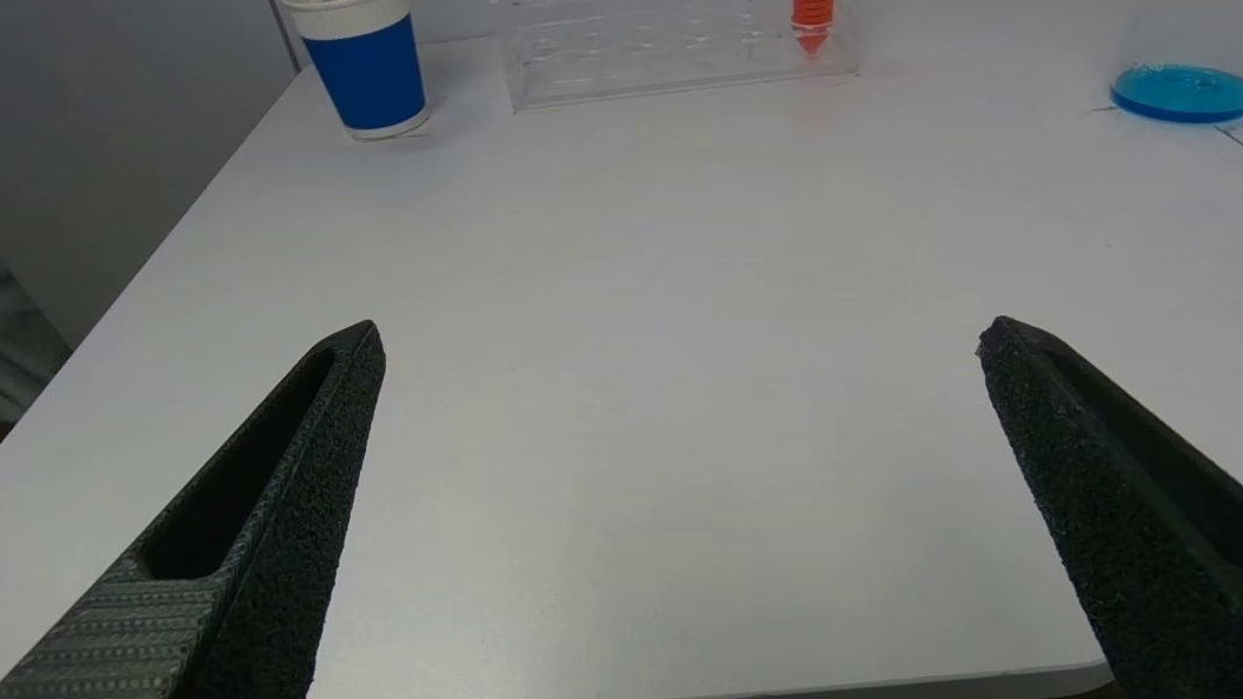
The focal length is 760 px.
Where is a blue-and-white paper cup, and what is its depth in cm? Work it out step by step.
Pixel: (357, 26)
Edges: (315, 66), (414, 44)
Span in pixels = sqrt((414 - 315)^2 + (66 - 44)^2) = 101 px
Actual span ≈ 6.5 cm
Depth = focal length * actual span / span in pixels = 760 * 6.5 / 101 = 48.9 cm
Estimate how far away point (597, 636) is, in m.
0.227
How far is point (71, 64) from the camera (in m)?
0.725
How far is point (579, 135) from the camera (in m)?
0.489
